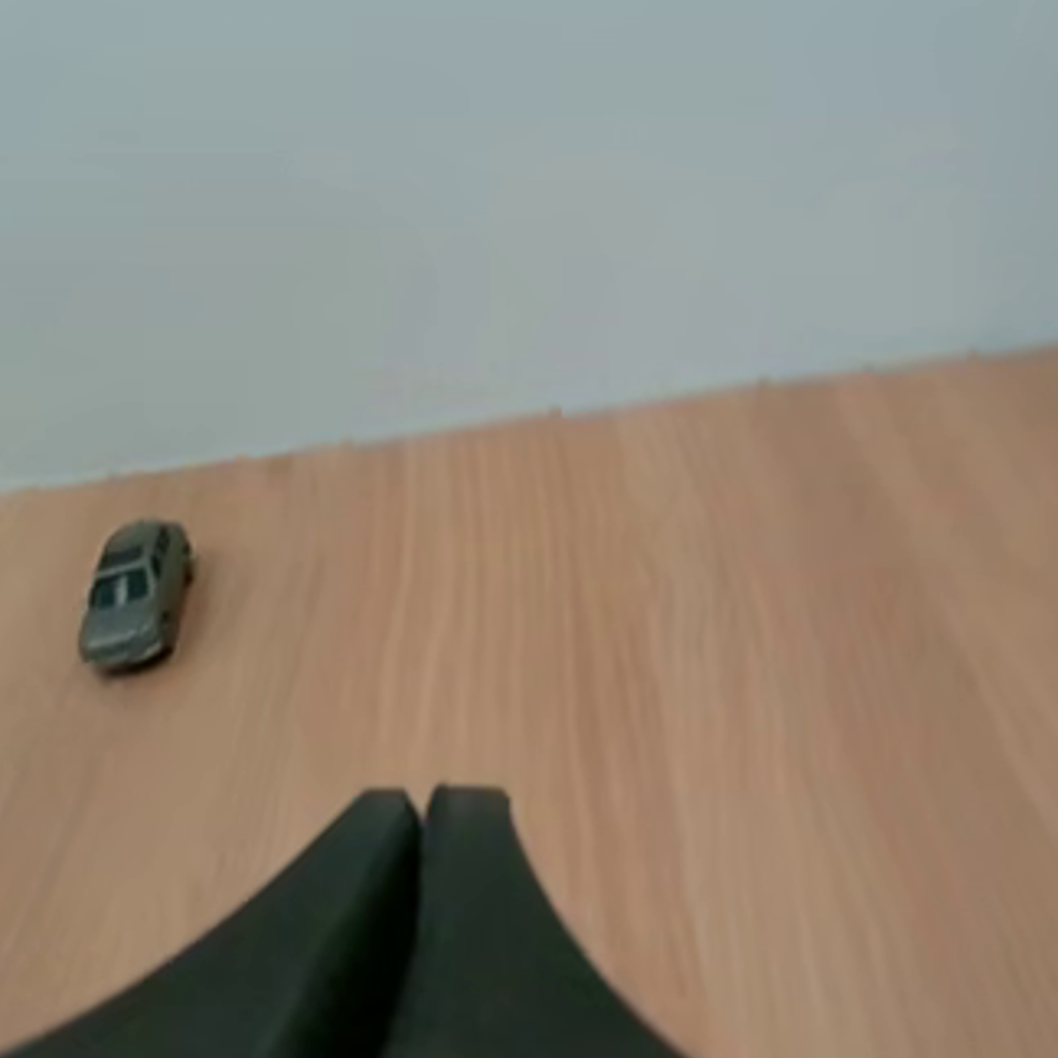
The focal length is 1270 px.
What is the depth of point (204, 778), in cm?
34.5
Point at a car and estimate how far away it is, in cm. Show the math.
Location: (145, 573)
Opposite edges: (94, 584), (182, 609)
Size in pixels = √((182 − 94)² + (609 − 584)²) = 91 px
Real size ≈ 2.8 cm
Depth = focal length × real size ÷ size in pixels = 1270 × 2.8 ÷ 91 = 39.1 cm
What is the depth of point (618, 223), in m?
0.461
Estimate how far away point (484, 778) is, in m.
0.329
